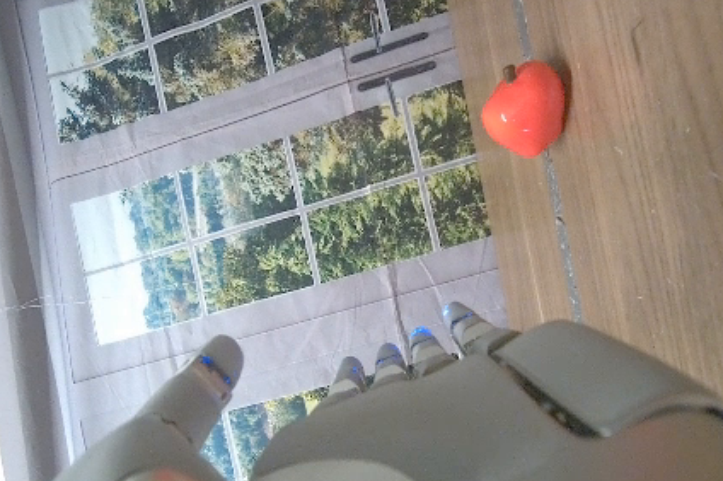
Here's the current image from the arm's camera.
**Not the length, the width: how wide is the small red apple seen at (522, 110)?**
roughly 54 mm

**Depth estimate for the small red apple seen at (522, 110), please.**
roughly 275 mm

